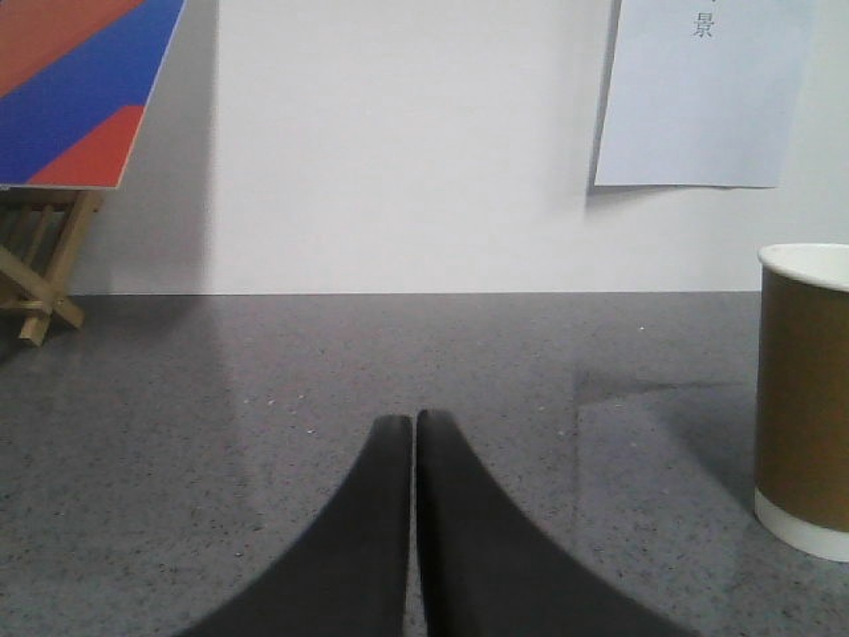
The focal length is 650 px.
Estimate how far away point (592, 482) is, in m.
0.353
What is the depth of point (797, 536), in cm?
30.4
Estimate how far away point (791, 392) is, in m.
0.302
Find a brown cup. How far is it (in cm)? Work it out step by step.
Location: (803, 370)
Edges: (801, 244), (801, 550)
Apparent size = 550 − 244 = 306 px
Real size ≈ 14.6 cm
Distance from the camera = focal length × real size / apparent size = 650 × 14.6 / 306 = 31.0 cm
